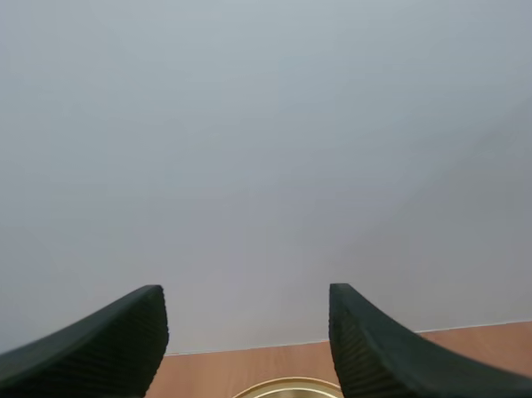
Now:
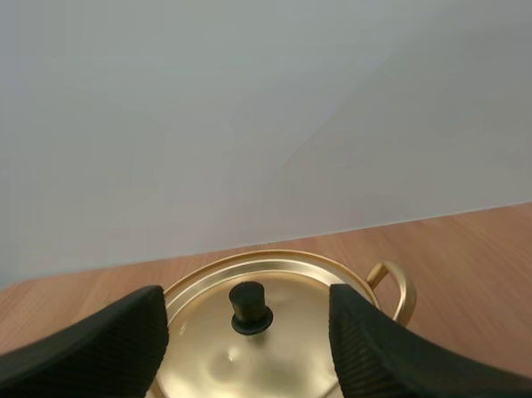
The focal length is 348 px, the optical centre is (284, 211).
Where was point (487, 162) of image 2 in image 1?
[505, 283]
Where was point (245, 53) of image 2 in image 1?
[287, 192]
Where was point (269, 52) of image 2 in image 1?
[307, 192]
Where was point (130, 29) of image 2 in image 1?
[193, 173]
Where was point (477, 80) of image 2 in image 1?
[493, 216]
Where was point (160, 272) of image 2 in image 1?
[197, 370]
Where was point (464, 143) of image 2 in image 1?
[482, 267]
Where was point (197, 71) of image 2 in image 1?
[245, 205]
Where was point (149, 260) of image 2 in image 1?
[187, 355]
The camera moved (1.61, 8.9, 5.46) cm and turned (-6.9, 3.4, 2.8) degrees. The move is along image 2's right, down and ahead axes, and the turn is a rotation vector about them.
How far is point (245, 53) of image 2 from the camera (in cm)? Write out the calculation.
In image 1: (287, 192)
Lens distortion: small
Without the rotation = (287, 192) rotated by (6.9, -3.4, -2.8) degrees = (264, 150)
Disparity in y = 150 - 53 = 97 px
Pixels from centre = 150 - 211 = -61 px
Depth = (focal length · move down - pixels from centre · move ahead) / disparity = (348 · 8.9 - (-61) · 5.46) / 97 = (3097.2 - (-333.06)) / 97 = 3430.26 / 97 = 35.4 cm
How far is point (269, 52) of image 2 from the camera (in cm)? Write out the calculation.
In image 1: (307, 192)
Lens distortion: small
Without the rotation = (307, 192) rotated by (6.9, -3.4, -2.8) degrees = (284, 149)
Disparity in y = 149 - 52 = 97 px
Pixels from centre = 149 - 211 = -62 px
Depth = (focal length · move down - pixels from centre · move ahead) / disparity = (348 · 8.9 - (-62) · 5.46) / 97 = (3097.2 - (-338.52)) / 97 = 3435.72 / 97 = 35.4 cm
